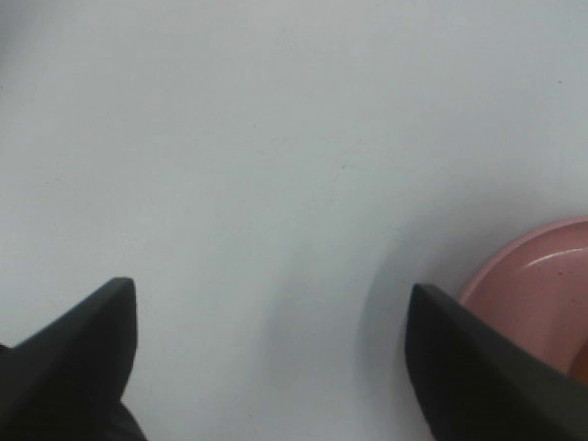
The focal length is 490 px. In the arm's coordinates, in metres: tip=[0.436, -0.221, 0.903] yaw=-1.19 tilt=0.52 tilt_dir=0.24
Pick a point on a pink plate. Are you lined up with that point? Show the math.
Pink plate: pixel (536, 284)
Going straight down, the gripper lands at: (247, 286)
Gap right in the image ~ 0.156 m
Gap up in the image ~ 0.002 m
Image right, in the arm's axes = (cos(yaw), sin(yaw)) = (cos(-1.19), sin(-1.19)) = (0.372, -0.928)
Image up, in the arm's axes = (-sin(yaw), cos(yaw)) = (0.928, 0.372)
Move = gap right * image right + gap up * image up = 0.156 * (0.372, -0.928) + 0.002 * (0.928, 0.372) = (0.060, -0.144) m
New position = tip + move = (0.436, -0.221) + (0.060, -0.144) = (0.496, -0.365) m
Distance to move = sqrt(0.060**2 + (-0.144)**2) = 0.156 m
Lined up (within 0.02 m)? 0.156 >= 0.02, so no
